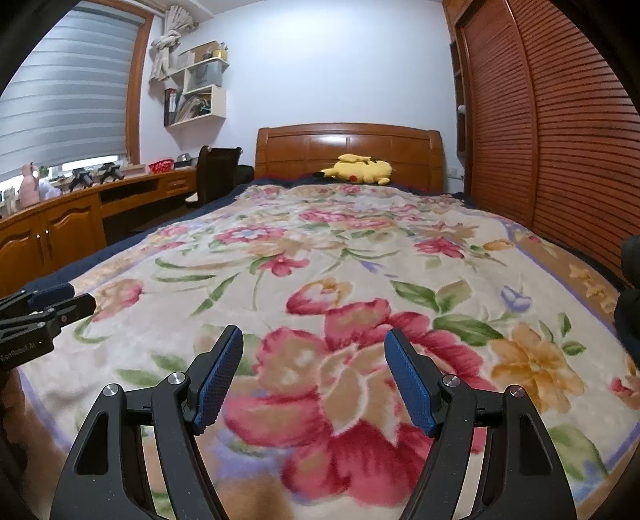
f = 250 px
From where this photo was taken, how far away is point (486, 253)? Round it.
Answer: Maybe 0.51 metres.
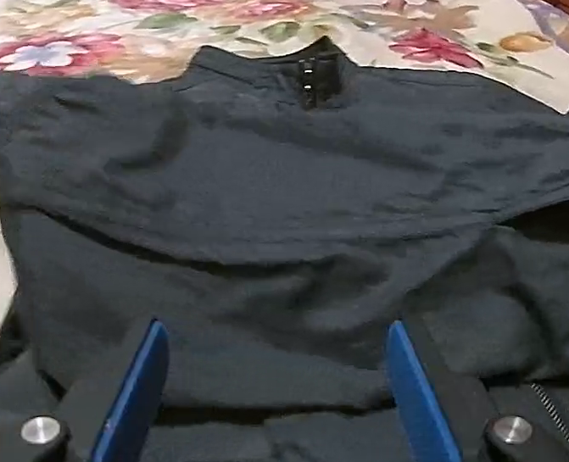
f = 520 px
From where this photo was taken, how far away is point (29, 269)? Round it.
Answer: Maybe 0.22 metres.
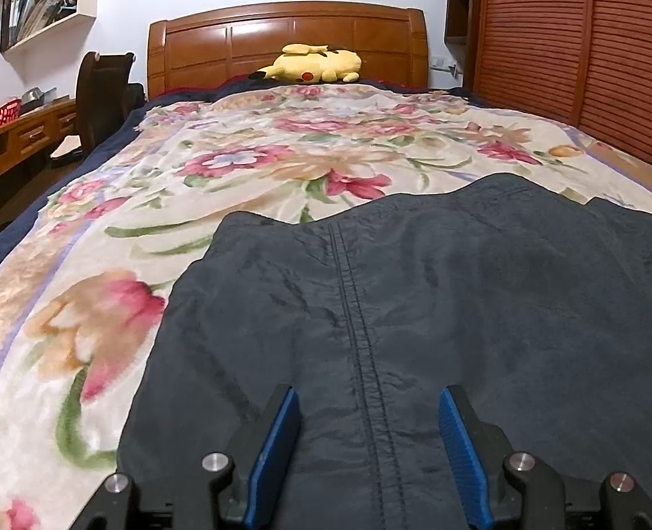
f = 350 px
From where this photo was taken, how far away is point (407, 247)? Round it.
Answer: Maybe 0.23 metres.
